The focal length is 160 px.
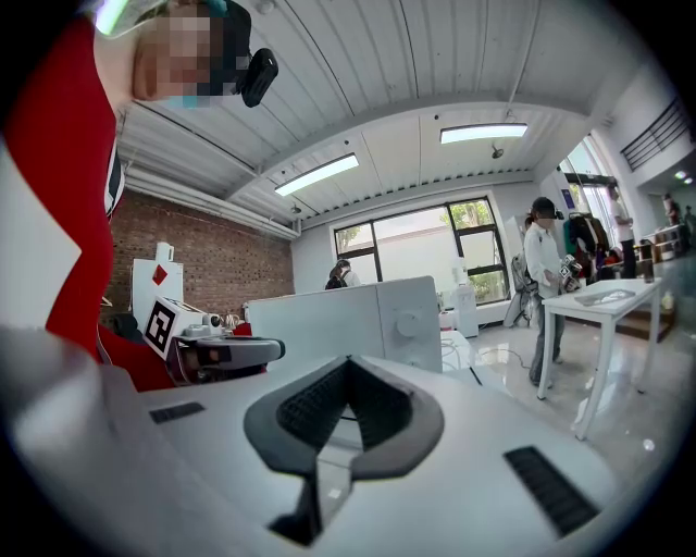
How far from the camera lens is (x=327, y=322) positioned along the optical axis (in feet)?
0.994

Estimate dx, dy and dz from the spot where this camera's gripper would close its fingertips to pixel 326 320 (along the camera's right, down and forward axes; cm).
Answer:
(-3.4, 3.0, 19.8)

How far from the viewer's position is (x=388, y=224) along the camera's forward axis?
3430mm

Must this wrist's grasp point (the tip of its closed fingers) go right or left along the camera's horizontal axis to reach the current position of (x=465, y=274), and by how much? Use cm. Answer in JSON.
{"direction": "right", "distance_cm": 188.1}

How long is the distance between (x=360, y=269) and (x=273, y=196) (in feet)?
7.442

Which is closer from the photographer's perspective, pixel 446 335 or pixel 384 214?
pixel 446 335

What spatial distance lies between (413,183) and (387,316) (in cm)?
337.4

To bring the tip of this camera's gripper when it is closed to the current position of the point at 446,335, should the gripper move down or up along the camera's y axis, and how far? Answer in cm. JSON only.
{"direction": "down", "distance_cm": 20.8}

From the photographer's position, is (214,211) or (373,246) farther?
(373,246)

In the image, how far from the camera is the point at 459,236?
2913mm

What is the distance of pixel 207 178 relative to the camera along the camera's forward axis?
1.778 m

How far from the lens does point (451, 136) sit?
1.305m

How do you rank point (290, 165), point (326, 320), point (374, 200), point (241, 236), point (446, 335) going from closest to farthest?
point (326, 320)
point (446, 335)
point (290, 165)
point (241, 236)
point (374, 200)

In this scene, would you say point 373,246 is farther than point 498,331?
Yes

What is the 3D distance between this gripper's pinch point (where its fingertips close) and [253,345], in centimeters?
12.5

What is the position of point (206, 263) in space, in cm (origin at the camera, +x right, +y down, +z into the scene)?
(-216.0, -19.1, 204.4)

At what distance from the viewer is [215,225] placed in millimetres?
2245

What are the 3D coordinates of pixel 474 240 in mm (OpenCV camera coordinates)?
(2559, -717, 2819)

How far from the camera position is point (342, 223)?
363.1cm

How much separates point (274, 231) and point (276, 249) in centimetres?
43.6

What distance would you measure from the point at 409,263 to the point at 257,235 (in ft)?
10.401

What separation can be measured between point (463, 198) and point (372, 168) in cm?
210.3

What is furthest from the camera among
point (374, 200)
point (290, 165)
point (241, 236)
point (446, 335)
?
point (374, 200)

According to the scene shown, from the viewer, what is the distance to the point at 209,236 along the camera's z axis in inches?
83.89

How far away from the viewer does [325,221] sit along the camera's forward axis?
360.6 centimetres

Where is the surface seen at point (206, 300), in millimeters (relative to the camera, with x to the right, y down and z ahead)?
(-2093, 360, 1971)

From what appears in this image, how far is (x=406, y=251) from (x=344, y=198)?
1673 millimetres
